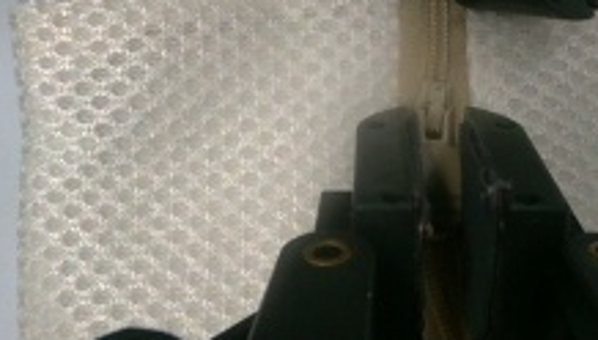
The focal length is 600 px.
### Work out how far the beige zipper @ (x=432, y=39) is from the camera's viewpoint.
4.3 inches.

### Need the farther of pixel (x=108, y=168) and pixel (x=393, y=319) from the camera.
Pixel (x=108, y=168).

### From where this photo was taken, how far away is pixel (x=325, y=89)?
4.6 inches.

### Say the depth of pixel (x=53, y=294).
4.7 inches.

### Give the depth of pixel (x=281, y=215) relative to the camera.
4.6 inches.

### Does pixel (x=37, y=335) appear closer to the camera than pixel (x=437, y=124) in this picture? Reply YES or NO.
NO.

